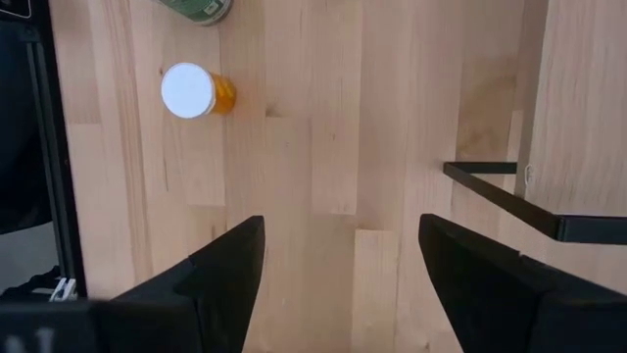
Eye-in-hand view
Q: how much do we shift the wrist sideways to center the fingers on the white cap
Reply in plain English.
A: About 4.4 in to the left.
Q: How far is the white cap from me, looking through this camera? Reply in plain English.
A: Somewhere near 10.0 in.
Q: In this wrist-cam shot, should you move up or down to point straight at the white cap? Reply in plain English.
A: Move up in the image.
